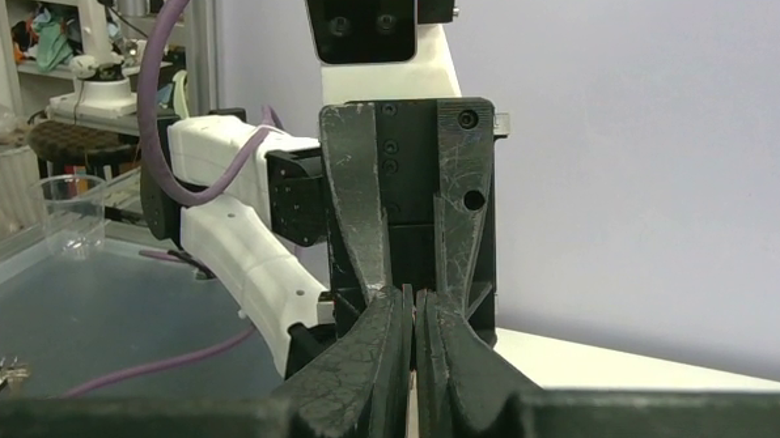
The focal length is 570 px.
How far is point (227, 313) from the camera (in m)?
0.670
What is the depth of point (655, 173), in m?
0.624
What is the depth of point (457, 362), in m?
0.096
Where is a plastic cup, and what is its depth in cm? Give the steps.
Position in the image: (70, 192)
Endpoints: (68, 174), (68, 258)
Size in pixels = 258 − 174 = 84 px
Physical size ≈ 11.6 cm
Depth = focal length × physical size / size in pixels = 570 × 11.6 / 84 = 78.7 cm
